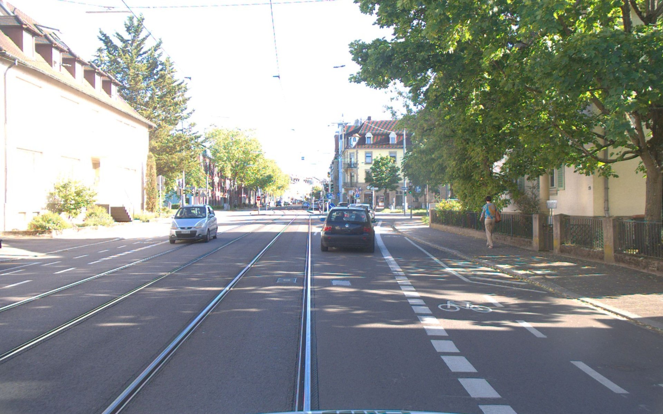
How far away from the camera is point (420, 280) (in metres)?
11.4

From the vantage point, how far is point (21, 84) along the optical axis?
2589cm

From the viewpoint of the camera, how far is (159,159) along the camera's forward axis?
53.3 m

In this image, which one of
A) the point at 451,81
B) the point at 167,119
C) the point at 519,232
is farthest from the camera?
the point at 167,119

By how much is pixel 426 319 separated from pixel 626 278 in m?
5.82

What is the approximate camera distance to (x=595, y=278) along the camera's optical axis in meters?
11.2

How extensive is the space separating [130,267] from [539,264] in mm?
9998

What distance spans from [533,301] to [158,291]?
254 inches

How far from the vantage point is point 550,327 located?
286 inches

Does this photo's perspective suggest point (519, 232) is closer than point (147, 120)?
Yes

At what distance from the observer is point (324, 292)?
381 inches

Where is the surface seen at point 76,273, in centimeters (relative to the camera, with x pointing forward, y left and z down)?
(1271, 593, 153)

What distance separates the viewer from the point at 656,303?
8.82 m

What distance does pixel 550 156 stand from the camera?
45.0 feet

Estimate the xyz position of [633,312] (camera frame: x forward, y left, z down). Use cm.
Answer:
(827, -440, 154)

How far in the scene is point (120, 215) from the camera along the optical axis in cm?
3659

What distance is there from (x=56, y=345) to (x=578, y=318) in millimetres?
6777

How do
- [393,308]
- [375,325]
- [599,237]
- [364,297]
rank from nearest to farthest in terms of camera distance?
[375,325], [393,308], [364,297], [599,237]

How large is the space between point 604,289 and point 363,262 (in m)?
5.97

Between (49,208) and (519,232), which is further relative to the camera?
(49,208)

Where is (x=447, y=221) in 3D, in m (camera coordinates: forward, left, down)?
(29.77, -5.91, 0.90)

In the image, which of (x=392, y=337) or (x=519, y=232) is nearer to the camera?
(x=392, y=337)

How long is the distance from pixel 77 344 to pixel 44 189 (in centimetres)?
2453
